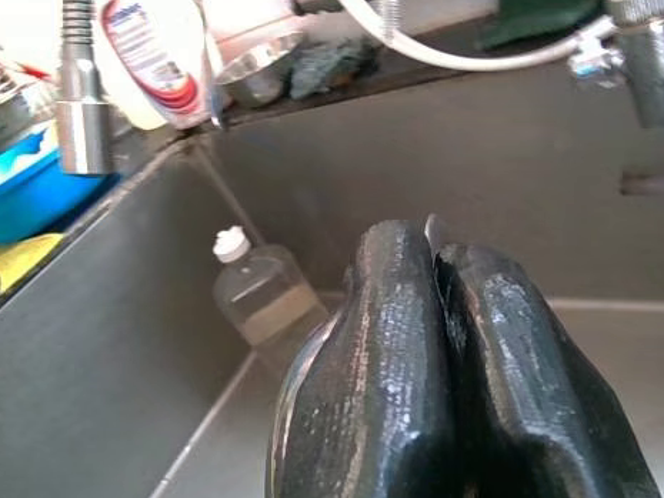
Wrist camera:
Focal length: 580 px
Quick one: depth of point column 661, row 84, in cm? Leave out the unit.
19.6
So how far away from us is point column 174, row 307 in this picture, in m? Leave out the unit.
0.544
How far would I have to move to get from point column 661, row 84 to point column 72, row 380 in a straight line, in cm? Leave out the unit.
46.1
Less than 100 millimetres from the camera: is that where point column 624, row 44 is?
No.
